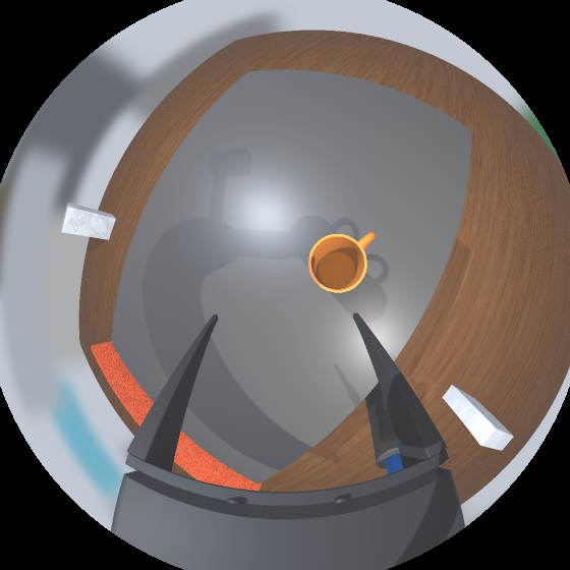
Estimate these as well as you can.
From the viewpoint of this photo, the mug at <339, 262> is 0.306 m away.
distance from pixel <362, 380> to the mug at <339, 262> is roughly 0.220 m
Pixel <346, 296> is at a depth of 0.306 m.
